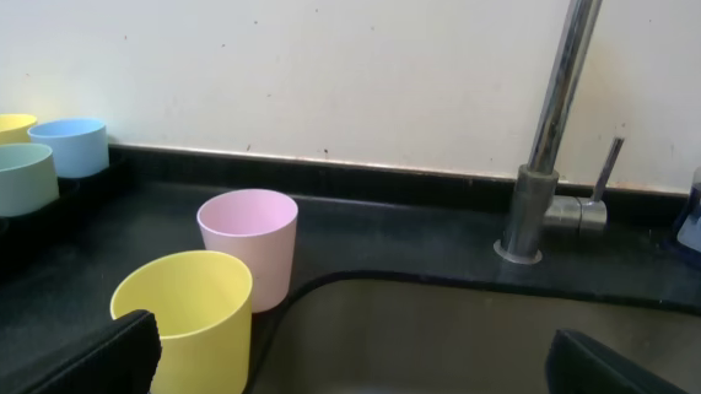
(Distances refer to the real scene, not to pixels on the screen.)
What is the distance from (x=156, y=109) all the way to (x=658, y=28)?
568mm

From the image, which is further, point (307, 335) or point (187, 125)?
point (187, 125)

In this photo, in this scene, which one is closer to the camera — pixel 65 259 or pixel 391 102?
pixel 65 259

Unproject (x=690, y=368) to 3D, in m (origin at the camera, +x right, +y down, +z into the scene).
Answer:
(0.297, 0.150, 0.345)

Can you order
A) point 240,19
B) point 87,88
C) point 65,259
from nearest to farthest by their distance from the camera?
1. point 65,259
2. point 240,19
3. point 87,88

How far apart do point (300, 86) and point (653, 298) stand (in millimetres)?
414

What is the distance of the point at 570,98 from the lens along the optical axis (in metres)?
0.343

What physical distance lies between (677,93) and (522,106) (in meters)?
0.163

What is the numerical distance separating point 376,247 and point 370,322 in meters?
0.075

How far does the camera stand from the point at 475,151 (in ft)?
1.557

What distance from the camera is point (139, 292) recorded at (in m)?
0.235

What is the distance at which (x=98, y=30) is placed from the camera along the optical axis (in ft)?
1.533

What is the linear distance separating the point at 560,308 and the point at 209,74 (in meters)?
0.449

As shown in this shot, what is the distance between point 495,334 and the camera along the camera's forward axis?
1.241 feet

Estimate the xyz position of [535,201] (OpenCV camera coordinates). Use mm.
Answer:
(174, 5, 375)

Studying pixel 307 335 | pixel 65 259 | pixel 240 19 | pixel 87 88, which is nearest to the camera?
pixel 307 335

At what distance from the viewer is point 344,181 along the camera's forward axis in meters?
0.496

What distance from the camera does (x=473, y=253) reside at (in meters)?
0.411

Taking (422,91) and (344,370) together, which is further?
(422,91)

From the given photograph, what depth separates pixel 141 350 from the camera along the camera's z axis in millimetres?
90

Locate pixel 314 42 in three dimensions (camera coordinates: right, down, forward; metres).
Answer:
(-0.039, -0.170, 0.444)

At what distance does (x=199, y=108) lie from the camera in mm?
494

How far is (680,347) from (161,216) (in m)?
0.532
